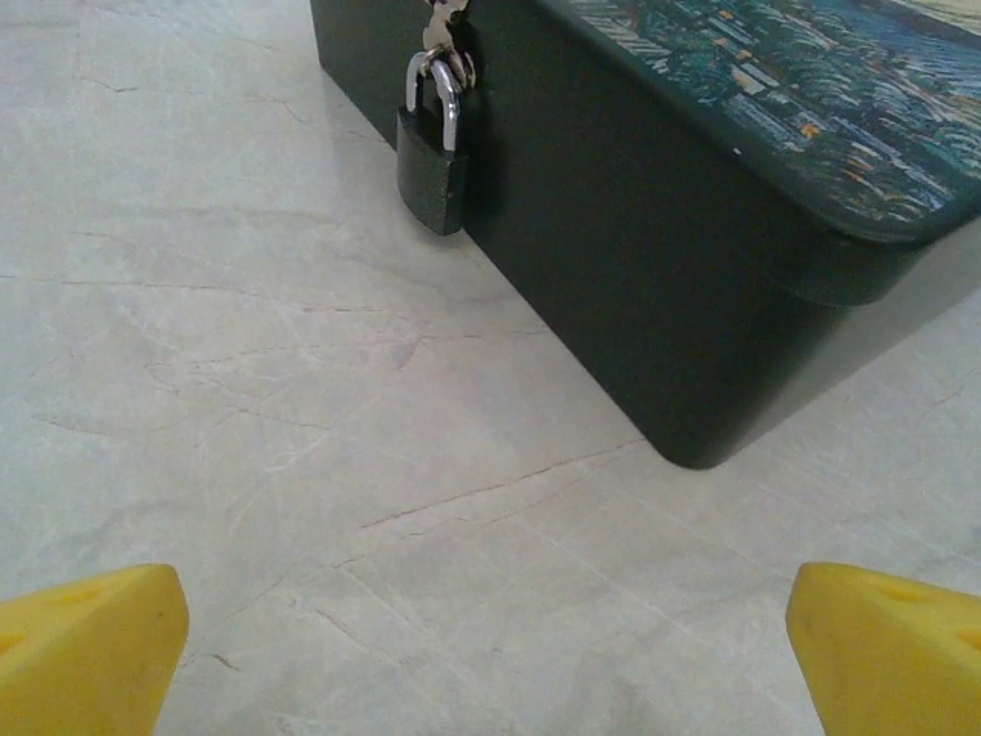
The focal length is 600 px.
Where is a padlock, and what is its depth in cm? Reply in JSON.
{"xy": [431, 161], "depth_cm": 17.7}
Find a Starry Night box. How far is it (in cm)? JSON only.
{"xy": [710, 183], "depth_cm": 10.7}
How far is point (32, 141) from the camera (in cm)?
22.3
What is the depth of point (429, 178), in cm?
18.2
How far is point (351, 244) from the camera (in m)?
0.201
